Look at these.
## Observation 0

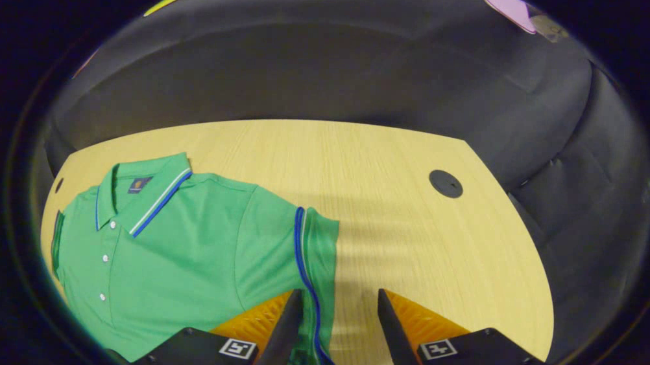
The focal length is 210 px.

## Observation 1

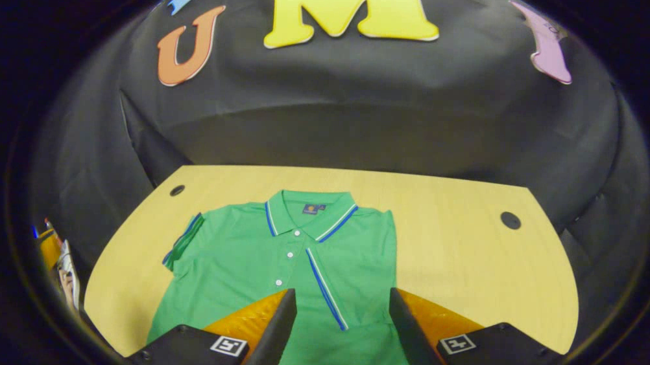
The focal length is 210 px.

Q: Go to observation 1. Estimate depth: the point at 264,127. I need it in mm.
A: Its depth is about 476 millimeters.
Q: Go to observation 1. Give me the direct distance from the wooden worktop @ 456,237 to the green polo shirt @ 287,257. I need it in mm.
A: 283 millimeters or so.
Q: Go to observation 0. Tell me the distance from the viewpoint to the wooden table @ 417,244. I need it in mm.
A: The camera is 180 millimeters from the wooden table @ 417,244.
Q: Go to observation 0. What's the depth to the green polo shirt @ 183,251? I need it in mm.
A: Depth: 144 millimeters.
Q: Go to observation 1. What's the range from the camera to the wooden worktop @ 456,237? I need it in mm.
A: It's 293 millimeters away.
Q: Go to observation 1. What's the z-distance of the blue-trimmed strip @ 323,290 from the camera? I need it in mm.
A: Roughly 230 millimeters from the viewpoint.
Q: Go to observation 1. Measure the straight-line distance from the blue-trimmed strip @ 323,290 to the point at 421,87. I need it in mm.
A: Around 428 millimeters, point to point.
